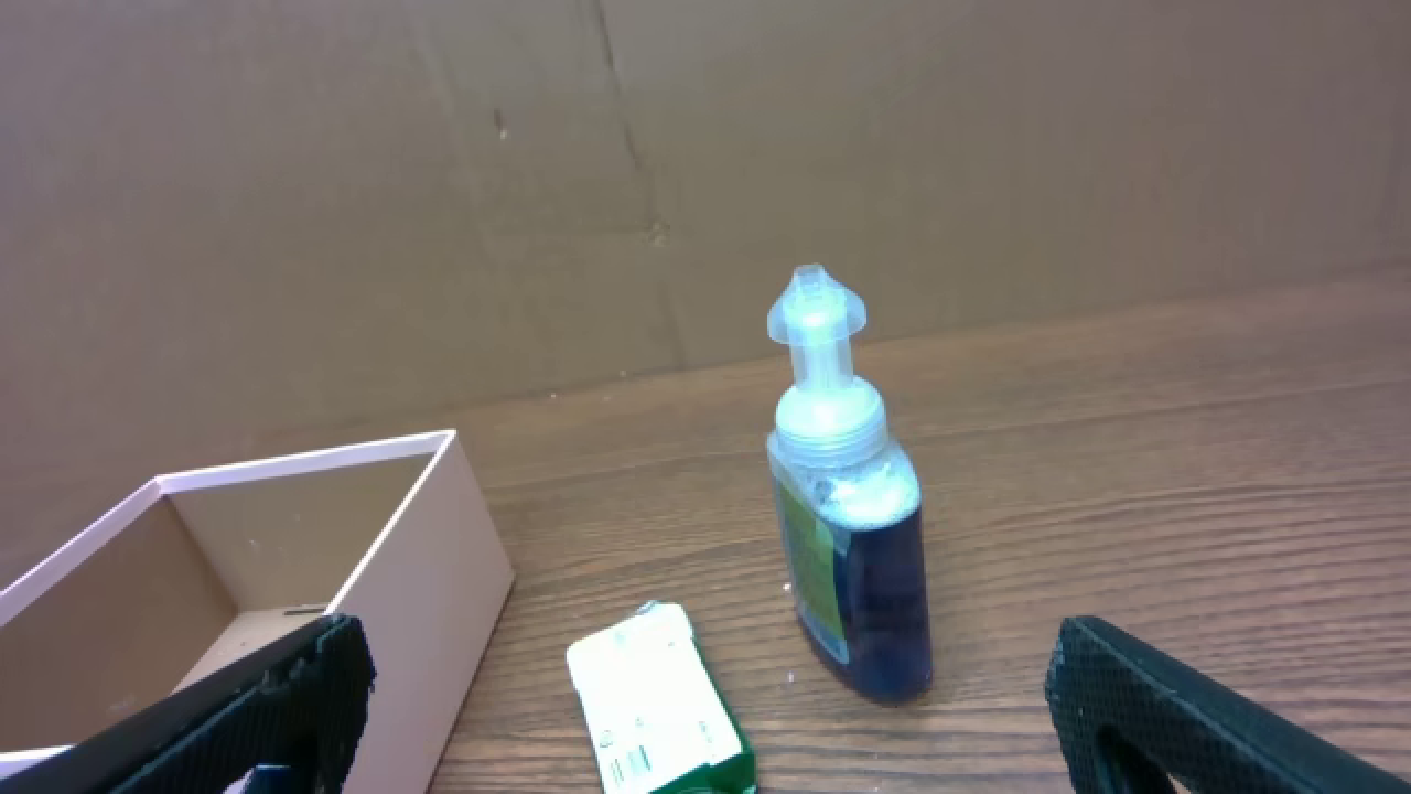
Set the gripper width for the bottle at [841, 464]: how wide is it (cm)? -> 5.6 cm.
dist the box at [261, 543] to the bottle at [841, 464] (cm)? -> 35.0 cm.
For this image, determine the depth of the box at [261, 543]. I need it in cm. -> 41.6 cm.
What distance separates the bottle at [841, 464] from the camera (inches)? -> 10.4 in.
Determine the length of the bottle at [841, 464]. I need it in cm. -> 17.7 cm.
